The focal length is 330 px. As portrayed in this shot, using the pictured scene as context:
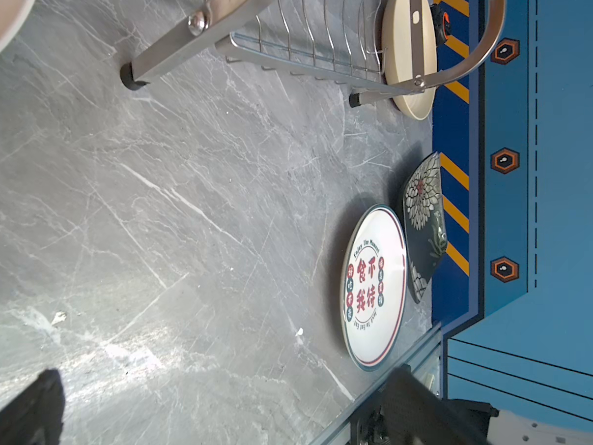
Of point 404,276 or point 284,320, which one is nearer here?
point 284,320

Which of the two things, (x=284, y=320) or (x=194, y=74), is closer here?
(x=194, y=74)

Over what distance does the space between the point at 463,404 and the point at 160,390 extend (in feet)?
1.41

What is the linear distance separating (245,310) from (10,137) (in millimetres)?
214

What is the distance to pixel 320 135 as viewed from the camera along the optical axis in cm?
38.3

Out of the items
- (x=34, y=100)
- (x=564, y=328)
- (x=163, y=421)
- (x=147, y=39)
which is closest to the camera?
(x=34, y=100)

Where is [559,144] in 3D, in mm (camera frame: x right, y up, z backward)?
(453, 134, -694)

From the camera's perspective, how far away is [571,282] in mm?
707

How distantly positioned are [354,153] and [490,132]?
1.393ft

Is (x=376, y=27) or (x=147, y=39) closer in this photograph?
(x=147, y=39)

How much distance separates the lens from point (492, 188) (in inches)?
29.53

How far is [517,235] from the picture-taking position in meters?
0.74

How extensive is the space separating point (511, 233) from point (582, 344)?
0.652 ft

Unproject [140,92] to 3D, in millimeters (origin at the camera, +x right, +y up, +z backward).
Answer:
(-103, 81, -197)

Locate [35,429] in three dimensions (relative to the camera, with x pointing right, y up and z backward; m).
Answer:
(-0.062, -0.046, -0.070)

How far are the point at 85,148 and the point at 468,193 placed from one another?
0.76 meters

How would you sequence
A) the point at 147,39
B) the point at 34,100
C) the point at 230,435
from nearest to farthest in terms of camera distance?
the point at 34,100
the point at 147,39
the point at 230,435

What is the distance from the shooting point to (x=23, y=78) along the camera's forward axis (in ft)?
0.47

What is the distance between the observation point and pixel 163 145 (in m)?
0.21

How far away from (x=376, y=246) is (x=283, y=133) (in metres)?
0.24

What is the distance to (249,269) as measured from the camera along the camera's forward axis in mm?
296

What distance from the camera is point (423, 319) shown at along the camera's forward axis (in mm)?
719

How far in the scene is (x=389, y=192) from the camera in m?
0.56
